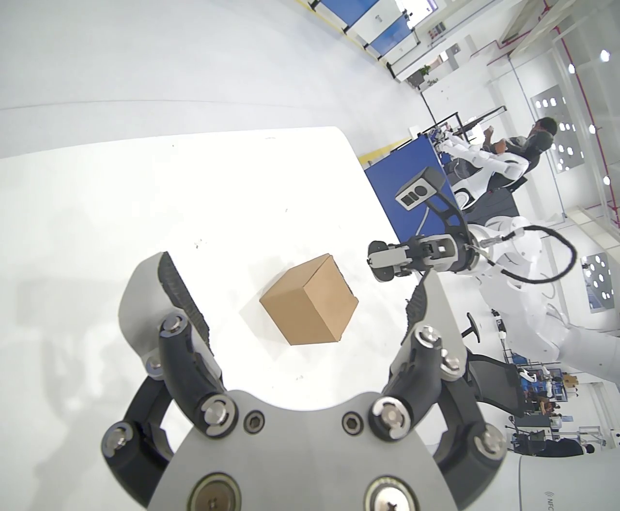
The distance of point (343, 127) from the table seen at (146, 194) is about 2.89 meters.
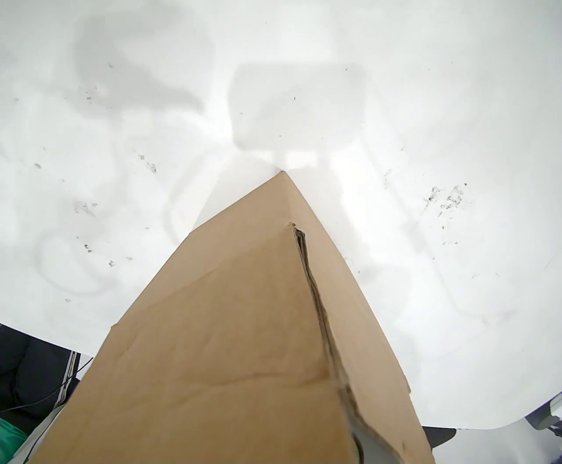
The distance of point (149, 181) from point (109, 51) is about 0.07 meters.
